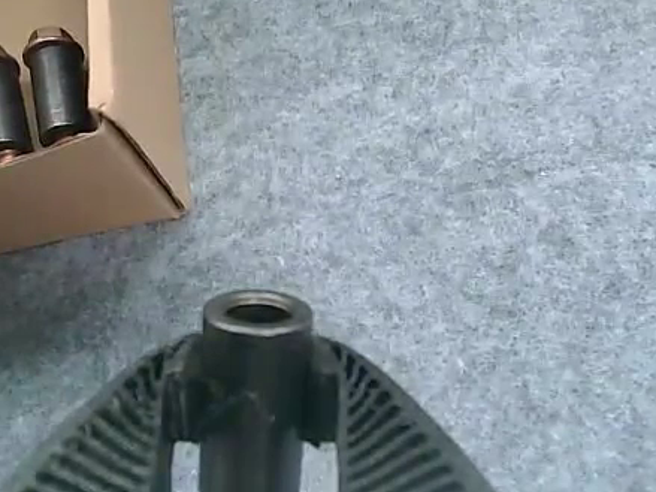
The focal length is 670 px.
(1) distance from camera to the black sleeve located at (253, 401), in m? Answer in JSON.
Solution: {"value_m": 0.111}
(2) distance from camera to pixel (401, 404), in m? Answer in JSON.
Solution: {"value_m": 0.106}
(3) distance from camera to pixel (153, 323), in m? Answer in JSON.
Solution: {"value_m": 0.221}
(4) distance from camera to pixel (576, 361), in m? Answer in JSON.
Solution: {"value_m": 0.199}
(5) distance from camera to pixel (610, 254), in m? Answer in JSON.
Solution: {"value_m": 0.209}
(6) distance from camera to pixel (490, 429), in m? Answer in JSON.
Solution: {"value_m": 0.195}
